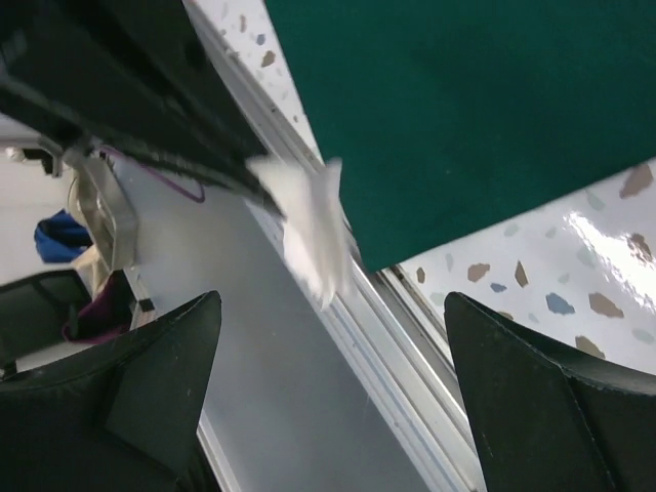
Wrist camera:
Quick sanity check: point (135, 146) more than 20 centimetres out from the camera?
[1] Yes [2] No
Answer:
2
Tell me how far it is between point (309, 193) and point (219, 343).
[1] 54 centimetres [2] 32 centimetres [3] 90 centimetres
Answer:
1
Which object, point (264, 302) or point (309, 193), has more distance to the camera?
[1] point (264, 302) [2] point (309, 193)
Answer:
1
